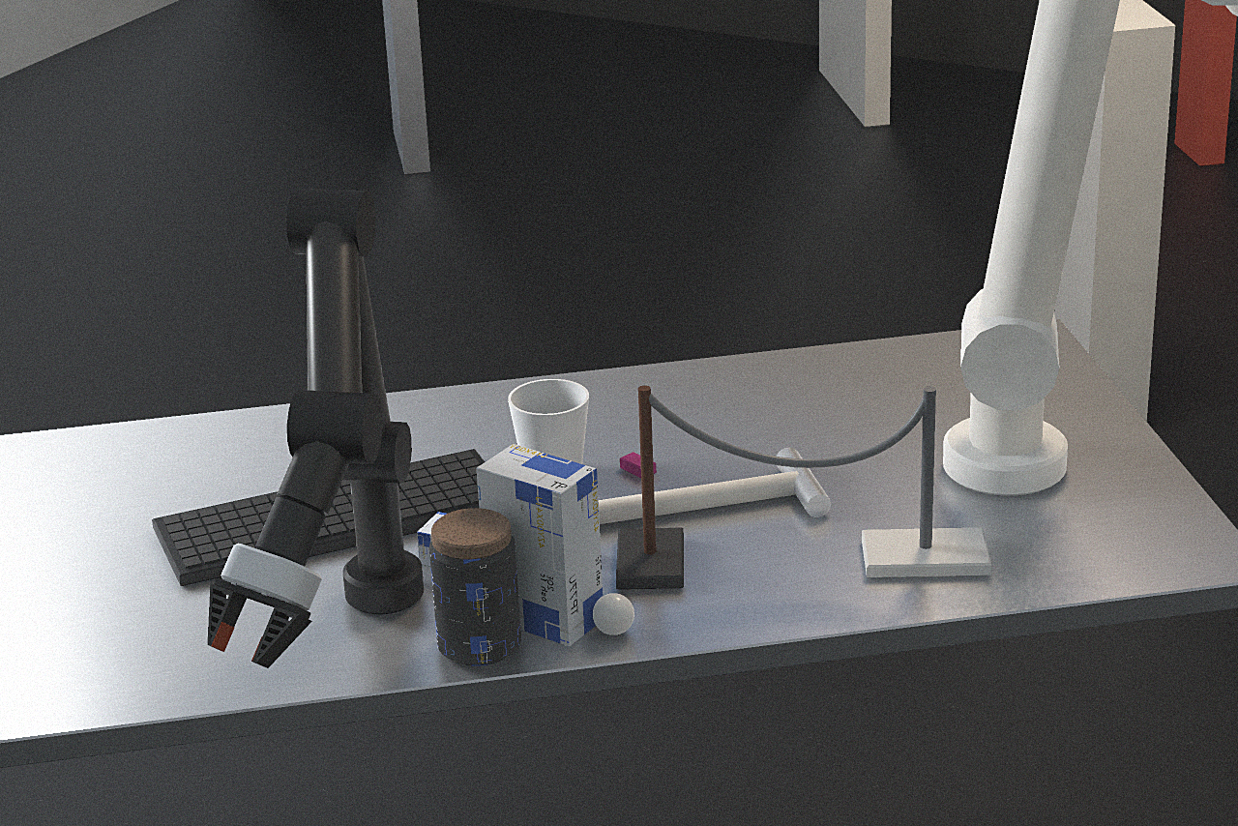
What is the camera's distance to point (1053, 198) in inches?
91.16

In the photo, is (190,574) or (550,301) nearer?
(190,574)

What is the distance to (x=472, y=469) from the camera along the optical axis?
8.219ft

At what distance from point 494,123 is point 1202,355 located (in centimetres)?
187.7

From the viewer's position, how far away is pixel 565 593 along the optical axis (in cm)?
218.7

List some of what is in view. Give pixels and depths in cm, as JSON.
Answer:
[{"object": "box", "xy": [548, 537], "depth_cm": 217.0}, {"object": "cup", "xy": [550, 417], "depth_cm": 243.5}]

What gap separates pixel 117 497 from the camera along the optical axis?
98.98 inches

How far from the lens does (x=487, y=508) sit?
2203 mm

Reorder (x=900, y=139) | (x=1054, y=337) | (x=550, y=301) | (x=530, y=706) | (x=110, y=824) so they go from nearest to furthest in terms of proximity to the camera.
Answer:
1. (x=1054, y=337)
2. (x=110, y=824)
3. (x=530, y=706)
4. (x=550, y=301)
5. (x=900, y=139)

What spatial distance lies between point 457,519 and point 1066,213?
0.685m

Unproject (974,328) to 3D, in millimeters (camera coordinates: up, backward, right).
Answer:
(87, -2400, 365)

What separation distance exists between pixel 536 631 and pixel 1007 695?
3.773ft

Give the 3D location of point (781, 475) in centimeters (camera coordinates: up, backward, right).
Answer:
(-6.5, -245.0, 17.0)

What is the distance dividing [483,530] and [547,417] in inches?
11.96

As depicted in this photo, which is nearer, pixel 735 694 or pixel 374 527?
pixel 374 527

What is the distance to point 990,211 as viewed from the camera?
15.584 feet

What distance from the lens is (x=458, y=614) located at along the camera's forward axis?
216.1cm

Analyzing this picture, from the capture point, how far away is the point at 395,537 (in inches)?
89.14
